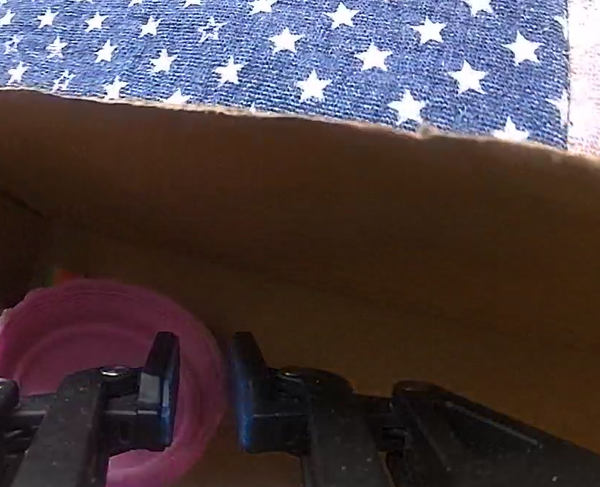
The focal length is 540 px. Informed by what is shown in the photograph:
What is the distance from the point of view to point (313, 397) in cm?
9.3

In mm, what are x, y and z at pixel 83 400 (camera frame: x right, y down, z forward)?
(-34, 26, 82)

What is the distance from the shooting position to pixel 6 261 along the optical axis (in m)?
0.221

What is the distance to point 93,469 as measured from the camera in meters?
0.065

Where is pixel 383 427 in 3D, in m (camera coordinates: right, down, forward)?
(0.014, 0.030, 0.087)

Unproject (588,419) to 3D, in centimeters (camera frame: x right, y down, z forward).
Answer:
(10.5, 6.2, 17.1)

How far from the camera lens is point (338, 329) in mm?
200

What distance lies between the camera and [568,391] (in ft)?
0.574

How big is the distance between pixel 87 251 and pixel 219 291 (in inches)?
2.62

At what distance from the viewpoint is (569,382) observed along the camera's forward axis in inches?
6.92

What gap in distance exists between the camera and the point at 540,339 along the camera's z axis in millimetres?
179

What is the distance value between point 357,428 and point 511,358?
0.404 ft

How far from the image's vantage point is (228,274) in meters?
0.213

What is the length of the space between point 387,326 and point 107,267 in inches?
4.74

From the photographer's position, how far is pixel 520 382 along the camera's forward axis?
0.590 feet

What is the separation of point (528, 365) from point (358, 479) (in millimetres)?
136
